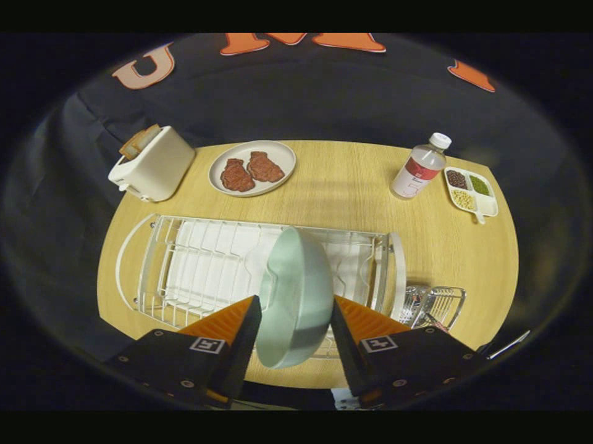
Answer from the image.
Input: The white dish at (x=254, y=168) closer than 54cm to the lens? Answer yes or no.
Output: yes
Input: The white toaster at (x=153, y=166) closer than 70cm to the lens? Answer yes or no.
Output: yes
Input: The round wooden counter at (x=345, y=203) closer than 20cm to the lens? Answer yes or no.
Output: no
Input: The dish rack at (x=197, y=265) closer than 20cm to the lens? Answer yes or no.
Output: no
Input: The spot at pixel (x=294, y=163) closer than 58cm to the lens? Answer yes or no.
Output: yes
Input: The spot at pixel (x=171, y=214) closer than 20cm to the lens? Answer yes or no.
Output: no
